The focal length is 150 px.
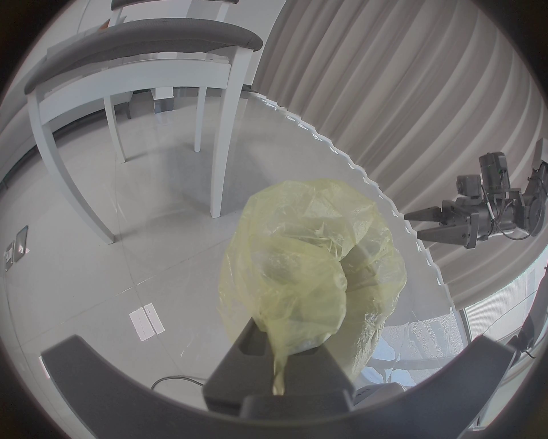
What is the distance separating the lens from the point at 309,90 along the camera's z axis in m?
1.166

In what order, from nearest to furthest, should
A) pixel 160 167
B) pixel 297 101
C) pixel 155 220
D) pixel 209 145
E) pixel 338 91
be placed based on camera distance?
pixel 155 220 → pixel 160 167 → pixel 209 145 → pixel 338 91 → pixel 297 101

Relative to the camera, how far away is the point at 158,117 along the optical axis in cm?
66.7

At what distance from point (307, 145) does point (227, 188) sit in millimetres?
826

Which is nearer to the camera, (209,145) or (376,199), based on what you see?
(209,145)

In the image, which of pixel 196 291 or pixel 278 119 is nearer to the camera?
pixel 196 291

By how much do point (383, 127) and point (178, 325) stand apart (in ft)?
5.108

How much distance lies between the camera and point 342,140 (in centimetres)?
114.6

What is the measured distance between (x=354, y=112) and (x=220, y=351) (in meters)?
1.598

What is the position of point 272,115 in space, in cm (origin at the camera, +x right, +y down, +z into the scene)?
(-1.2, -100.3, 124.0)

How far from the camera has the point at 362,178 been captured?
3.637 ft

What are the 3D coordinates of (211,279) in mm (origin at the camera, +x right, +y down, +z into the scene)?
(-162, 155, 351)

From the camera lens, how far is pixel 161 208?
400 millimetres

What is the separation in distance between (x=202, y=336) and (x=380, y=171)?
4.765 feet

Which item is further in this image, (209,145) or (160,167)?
(209,145)

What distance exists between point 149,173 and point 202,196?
0.252 m

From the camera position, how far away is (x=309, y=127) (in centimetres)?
133.9

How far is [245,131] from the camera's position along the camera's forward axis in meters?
0.851

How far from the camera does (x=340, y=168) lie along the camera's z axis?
1.035m

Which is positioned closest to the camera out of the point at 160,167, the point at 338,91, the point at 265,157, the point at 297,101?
the point at 160,167

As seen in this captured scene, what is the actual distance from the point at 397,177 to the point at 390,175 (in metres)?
0.065

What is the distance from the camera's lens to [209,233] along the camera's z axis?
418 mm

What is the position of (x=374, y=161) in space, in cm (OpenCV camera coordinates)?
(84.7, -49.4, 104.5)
